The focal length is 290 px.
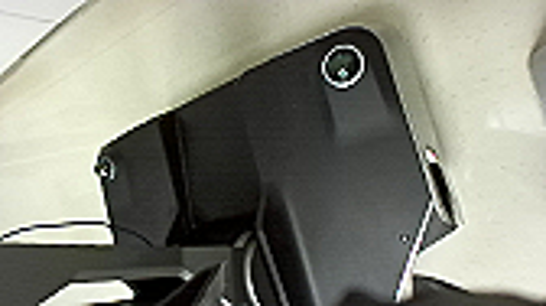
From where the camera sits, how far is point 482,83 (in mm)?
555

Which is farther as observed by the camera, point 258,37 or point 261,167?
point 258,37

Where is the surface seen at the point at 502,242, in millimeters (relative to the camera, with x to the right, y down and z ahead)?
(459, 179, 586)

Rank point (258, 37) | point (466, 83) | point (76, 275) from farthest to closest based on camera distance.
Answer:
point (258, 37), point (466, 83), point (76, 275)

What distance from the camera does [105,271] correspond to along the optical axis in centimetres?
28.9

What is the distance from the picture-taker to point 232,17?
754 millimetres

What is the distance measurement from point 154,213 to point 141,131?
0.549 feet

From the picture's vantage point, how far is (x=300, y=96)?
1.385 ft

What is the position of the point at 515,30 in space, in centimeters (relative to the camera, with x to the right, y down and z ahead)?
(43.4, -21.8, 52.3)

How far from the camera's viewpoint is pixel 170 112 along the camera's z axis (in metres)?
0.61

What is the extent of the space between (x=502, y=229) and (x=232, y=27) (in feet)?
2.48

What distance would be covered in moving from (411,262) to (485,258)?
36.6 centimetres

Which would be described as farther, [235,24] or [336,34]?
[235,24]

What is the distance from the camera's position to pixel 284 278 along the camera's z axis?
428 millimetres

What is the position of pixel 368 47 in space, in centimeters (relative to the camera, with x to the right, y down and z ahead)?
(12.3, -13.4, 37.3)

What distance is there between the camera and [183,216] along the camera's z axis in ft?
1.85

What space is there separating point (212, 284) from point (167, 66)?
33.84 inches

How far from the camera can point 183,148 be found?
595 mm

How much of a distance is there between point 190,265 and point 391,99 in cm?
31.3

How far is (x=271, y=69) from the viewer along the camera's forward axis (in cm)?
43.9

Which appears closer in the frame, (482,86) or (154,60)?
(482,86)

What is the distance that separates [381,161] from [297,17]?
45.0cm

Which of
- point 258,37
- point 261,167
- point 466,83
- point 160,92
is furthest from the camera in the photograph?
point 160,92
